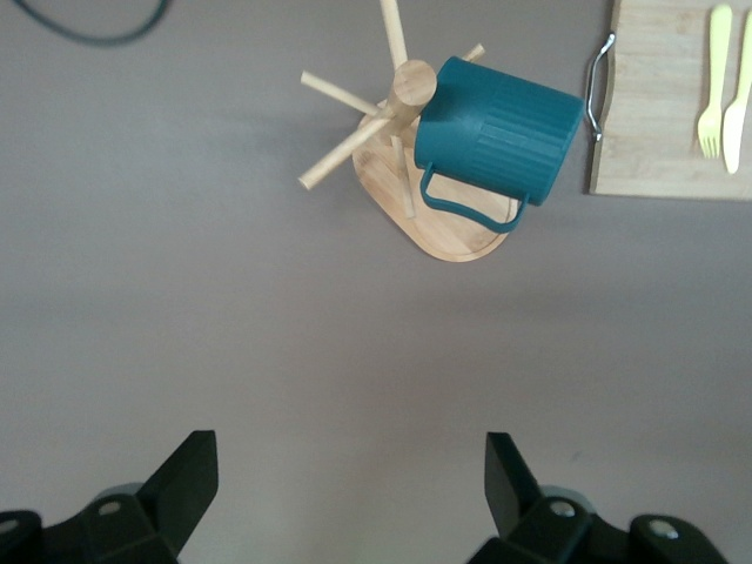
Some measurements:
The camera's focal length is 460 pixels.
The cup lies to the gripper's right.
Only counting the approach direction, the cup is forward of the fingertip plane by 5.4 in.
